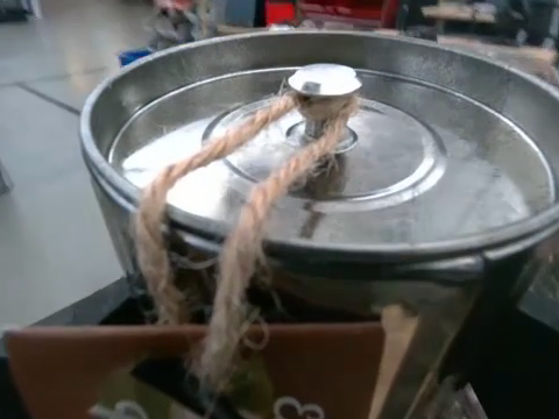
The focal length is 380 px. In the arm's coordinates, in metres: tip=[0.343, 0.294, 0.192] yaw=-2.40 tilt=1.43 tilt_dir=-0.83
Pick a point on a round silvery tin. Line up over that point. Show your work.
Round silvery tin: pixel (362, 175)
Where the gripper would land: (306, 279)
Gap right in the picture ≈ 0.014 m
Gap up in the picture ≈ 0.008 m
Picture right, in the arm's axes = (cos(yaw), sin(yaw)) = (cos(-2.40), sin(-2.40)) = (-0.737, -0.675)
Picture up, in the arm's axes = (-sin(yaw), cos(yaw)) = (0.675, -0.737)
Move = gap right × picture right + gap up × picture up = 0.014 × (-0.737, -0.675) + 0.008 × (0.675, -0.737) = (-0.005, -0.015) m
New position = tip + move = (0.343, 0.294) + (-0.005, -0.015) = (0.338, 0.279) m
Length of the move = √((-0.005)² + (-0.015)²) = 0.016 m
Lined up to begin with (within 0.02 m)? 0.016 < 0.02, so yes
